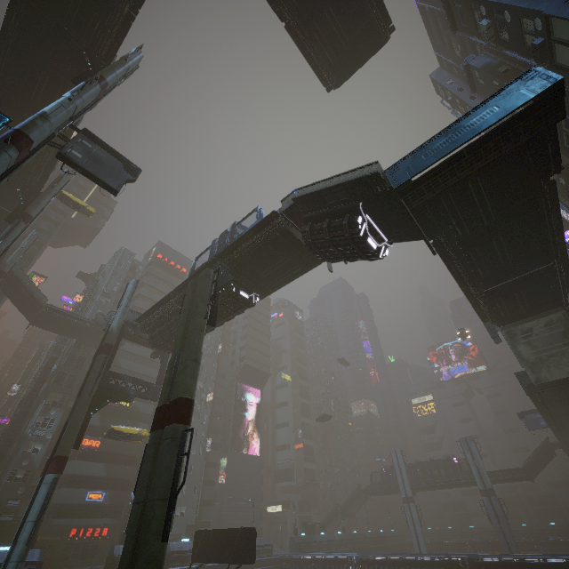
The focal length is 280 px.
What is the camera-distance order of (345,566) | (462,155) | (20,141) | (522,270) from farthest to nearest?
(345,566)
(522,270)
(20,141)
(462,155)

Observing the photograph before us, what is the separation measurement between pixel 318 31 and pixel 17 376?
98012 mm

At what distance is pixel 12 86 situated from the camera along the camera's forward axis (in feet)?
72.2

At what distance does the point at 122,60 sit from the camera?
830 inches

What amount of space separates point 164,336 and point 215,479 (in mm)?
45038

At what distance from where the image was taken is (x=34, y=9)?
61.9 ft

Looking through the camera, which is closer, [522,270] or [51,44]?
[522,270]

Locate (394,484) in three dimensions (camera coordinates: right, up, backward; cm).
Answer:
(2267, -4140, -5875)

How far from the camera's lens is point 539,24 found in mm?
15094

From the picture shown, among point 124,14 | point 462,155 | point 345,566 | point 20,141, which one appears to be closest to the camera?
point 462,155

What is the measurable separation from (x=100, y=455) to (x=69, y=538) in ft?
29.5

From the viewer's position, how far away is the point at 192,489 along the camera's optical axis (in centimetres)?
4997

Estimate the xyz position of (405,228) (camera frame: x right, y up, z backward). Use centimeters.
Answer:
(652, 298, -1528)

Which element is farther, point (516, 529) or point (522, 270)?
point (516, 529)

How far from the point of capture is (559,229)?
16.0 m

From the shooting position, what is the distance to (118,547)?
101ft

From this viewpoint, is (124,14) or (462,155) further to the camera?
(124,14)

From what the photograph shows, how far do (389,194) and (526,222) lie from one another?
7.63m

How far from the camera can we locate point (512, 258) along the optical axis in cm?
1653

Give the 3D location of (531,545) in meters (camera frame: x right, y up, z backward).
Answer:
(51.33, -54.29, -59.19)

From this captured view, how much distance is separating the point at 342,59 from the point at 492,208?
1615 cm

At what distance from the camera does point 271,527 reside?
73.0 m

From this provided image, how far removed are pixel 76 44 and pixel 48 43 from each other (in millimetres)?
2646
